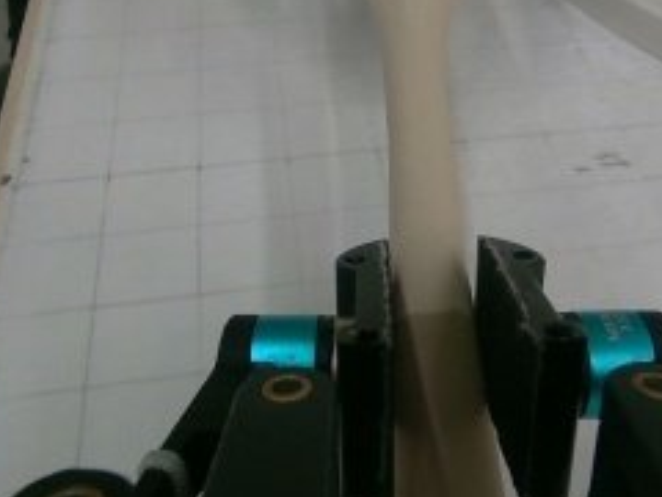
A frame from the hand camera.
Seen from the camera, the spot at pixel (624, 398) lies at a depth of 6.3 cm.
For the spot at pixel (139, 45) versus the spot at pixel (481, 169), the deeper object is the spot at pixel (139, 45).
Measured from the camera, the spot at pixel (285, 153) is 16.4 cm away.
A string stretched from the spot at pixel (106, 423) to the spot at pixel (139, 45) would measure 11.9 cm.
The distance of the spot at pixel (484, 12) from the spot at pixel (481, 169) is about 6.9 cm.
